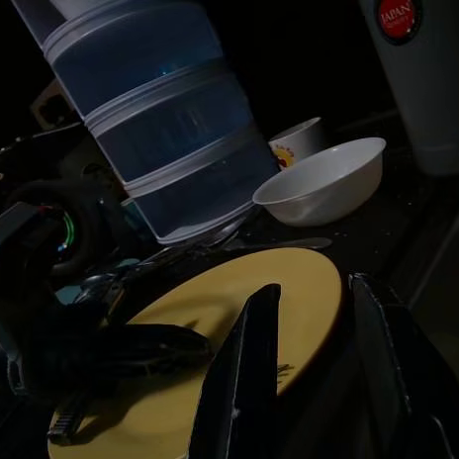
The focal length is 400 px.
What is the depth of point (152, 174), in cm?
55.6
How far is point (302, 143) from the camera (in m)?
0.552
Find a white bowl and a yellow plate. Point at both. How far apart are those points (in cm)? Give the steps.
White bowl: pixel (320, 190), depth ≈ 37.5 cm
Yellow plate: pixel (135, 434), depth ≈ 23.0 cm
Offset across the image ≈ 19.8 cm
Depth offset = 37.5 − 23.0 = 14.5 cm
Straight-line distance = √(offset across the image² + depth offset²) = √(19.8² + 14.5²) = 24.5 cm
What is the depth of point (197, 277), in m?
0.390
